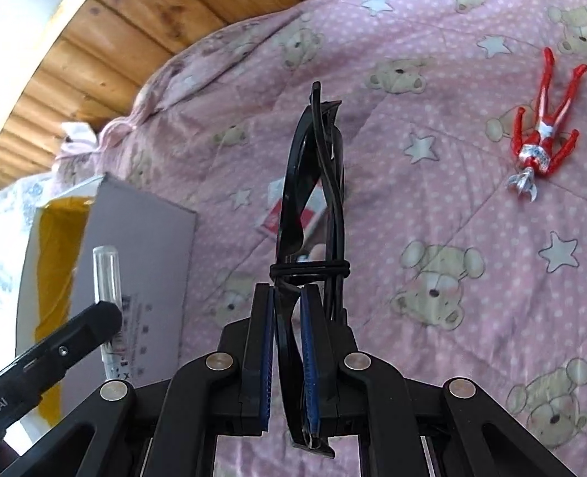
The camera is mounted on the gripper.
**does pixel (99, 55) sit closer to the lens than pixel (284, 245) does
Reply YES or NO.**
NO.

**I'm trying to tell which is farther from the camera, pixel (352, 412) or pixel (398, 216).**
Pixel (398, 216).

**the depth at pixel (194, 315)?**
Approximately 330 mm.

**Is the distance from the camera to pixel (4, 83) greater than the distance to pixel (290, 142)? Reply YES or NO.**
YES.

